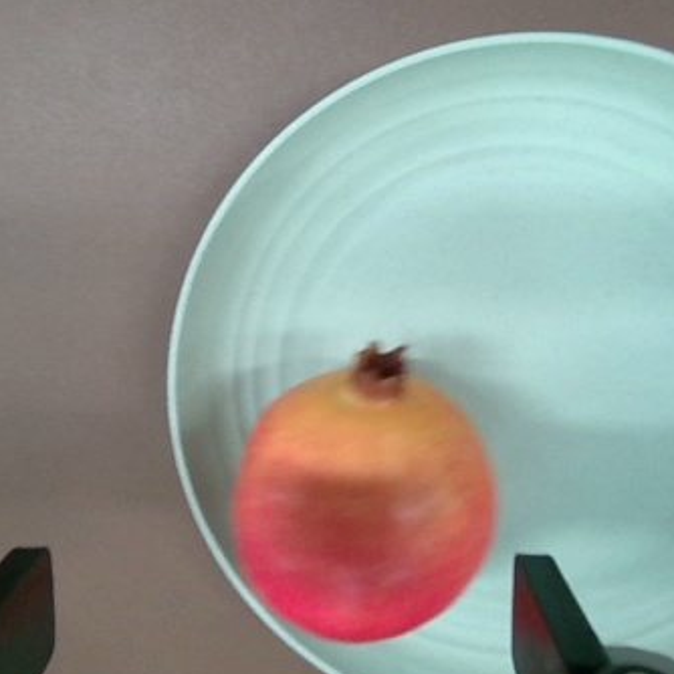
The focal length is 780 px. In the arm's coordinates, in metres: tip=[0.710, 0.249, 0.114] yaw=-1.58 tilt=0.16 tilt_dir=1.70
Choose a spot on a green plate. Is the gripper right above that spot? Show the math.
Green plate: at (604, 243)
Where the gripper would land: (328, 482)
Gap right in the image ~ 0.081 m
Gap up in the image ~ 0.059 m
Image right, in the arm's axes = (cos(yaw), sin(yaw)) = (cos(-1.58), sin(-1.58)) = (-0.009, -1.000)
Image up, in the arm's axes = (-sin(yaw), cos(yaw)) = (1.000, -0.009)
Move = gap right * image right + gap up * image up = 0.081 * (-0.009, -1.000) + 0.059 * (1.000, -0.009) = (0.058, -0.082) m
Target = tip + move = (0.710, 0.249) + (0.058, -0.082) = (0.768, 0.167) m
Length of the move = sqrt(0.058**2 + (-0.082)**2) = 0.100 m
Lined up (within 0.02 m)? 0.100 >= 0.02, so no
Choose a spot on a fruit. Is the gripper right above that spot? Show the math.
Fruit: at (366, 495)
Where the gripper would land: (328, 482)
Gap right in the image ~ 0.010 m
Gap up in the image ~ -0.004 m
Image right, in the arm's axes = (cos(yaw), sin(yaw)) = (cos(-1.58), sin(-1.58)) = (-0.009, -1.000)
Image up, in the arm's axes = (-sin(yaw), cos(yaw)) = (1.000, -0.009)
Move = gap right * image right + gap up * image up = 0.010 * (-0.009, -1.000) + (-0.004) * (1.000, -0.009) = (-0.004, -0.010) m
Target = tip + move = (0.710, 0.249) + (-0.004, -0.010) = (0.706, 0.239) m
Length of the move = sqrt((-0.004)**2 + (-0.010)**2) = 0.011 m
Lined up (within 0.02 m)? 0.011 < 0.02, so yes
